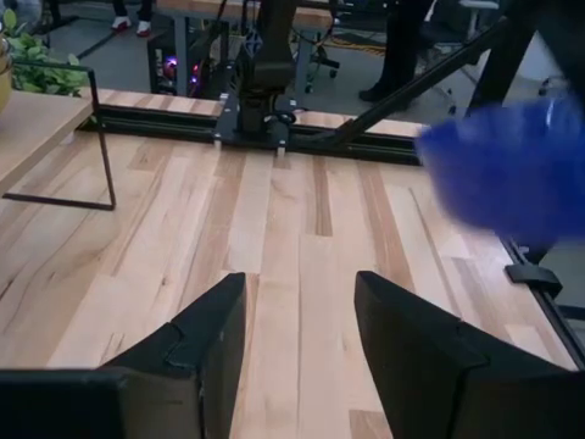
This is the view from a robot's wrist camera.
### Less than 2cm from the camera: is that where pixel (49, 388) is?
a. No b. Yes
a

### How far from the camera would you say pixel (63, 311) is?
a. 63.3cm b. 22.7cm c. 37.9cm
c

### What is the range offset of pixel (258, 240) behind pixel (83, 342)?
a. 44.0cm b. 25.5cm c. 14.8cm d. 8.6cm
c

### depth of pixel (278, 277)
a. 45.6cm b. 77.1cm c. 130.6cm d. 26.9cm
a

### pixel (572, 42) further than 40cm from cam
a. No b. Yes
a

### What's the distance from my viewpoint to pixel (59, 321)?
a. 37.0cm b. 74.8cm
a

### dist pixel (258, 240) to pixel (59, 321)?
a. 51.3cm b. 110.1cm c. 236.0cm d. 23.9cm
d

